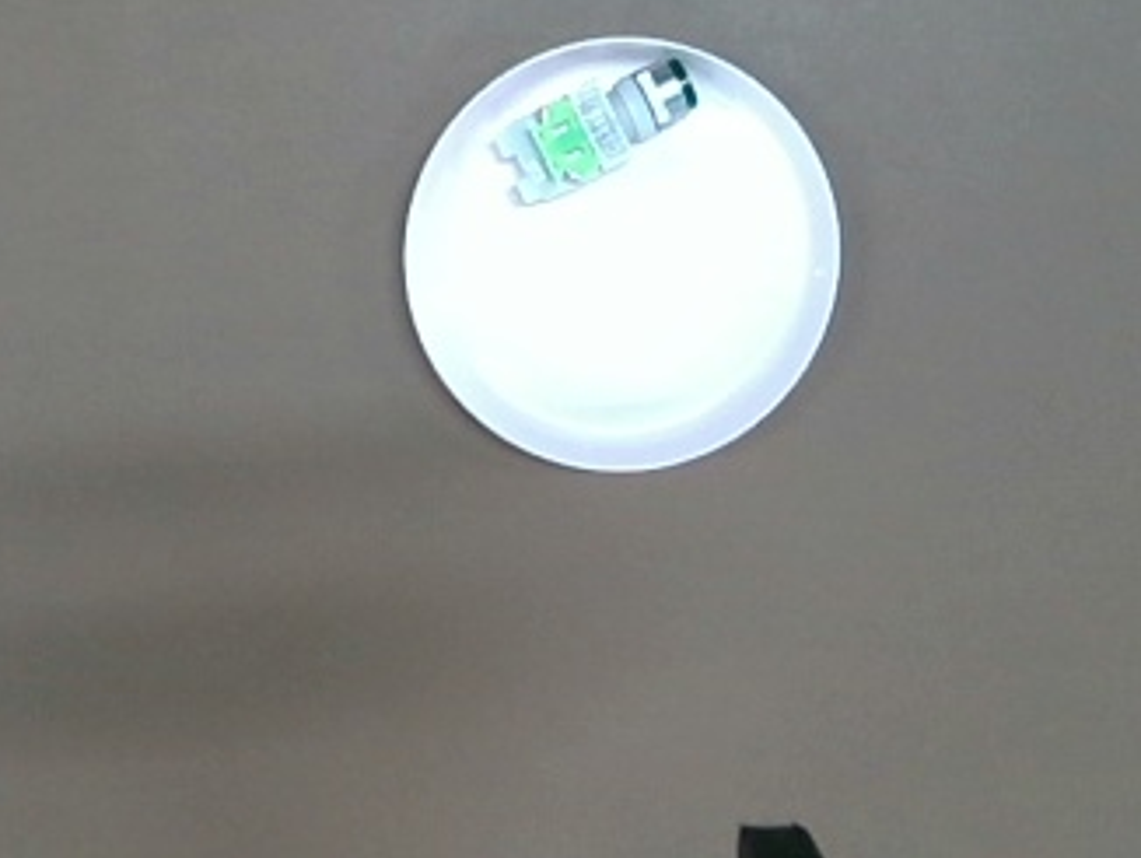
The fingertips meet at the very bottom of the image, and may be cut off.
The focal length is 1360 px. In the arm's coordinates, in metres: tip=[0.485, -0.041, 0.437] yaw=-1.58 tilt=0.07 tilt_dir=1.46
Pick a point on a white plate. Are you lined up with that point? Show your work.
White plate: pixel (617, 323)
Going straight down, the gripper lands at: (457, 392)
Offset right in the image ~ 0.070 m
Offset up in the image ~ 0.029 m
Image right, in the arm's axes = (cos(yaw), sin(yaw)) = (cos(-1.58), sin(-1.58)) = (-0.009, -1.000)
Image up, in the arm's axes = (-sin(yaw), cos(yaw)) = (1.000, -0.009)
Move = offset right * image right + offset up * image up = 0.070 * (-0.009, -1.000) + 0.029 * (1.000, -0.009) = (0.028, -0.070) m
Target = tip + move = (0.485, -0.041) + (0.028, -0.070) = (0.513, -0.111) m
Length of the move = sqrt(0.028**2 + (-0.070)**2) = 0.075 m
Lined up (within 0.02 m)? 0.075 >= 0.02, so no
